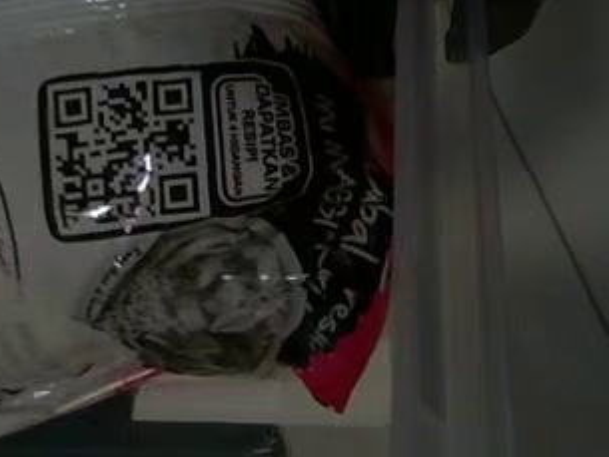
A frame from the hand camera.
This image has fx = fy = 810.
### does the spot at (108, 240) exceed 50 millimetres in distance from the camera
(Y/N)
Y.

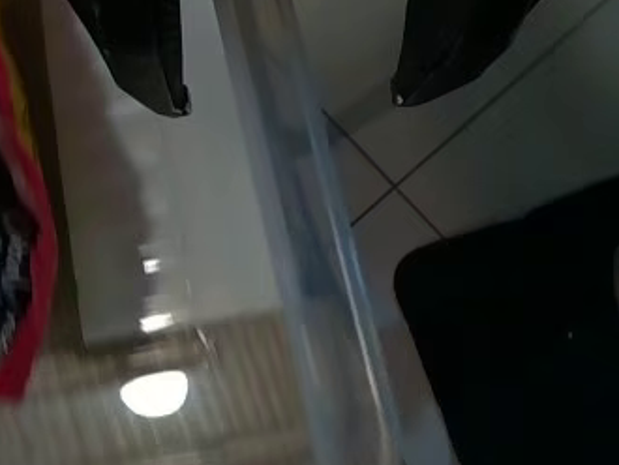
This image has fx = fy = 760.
### does the spot at (74, 420) exceed 360 millimetres in distance from the camera
(Y/N)
N.

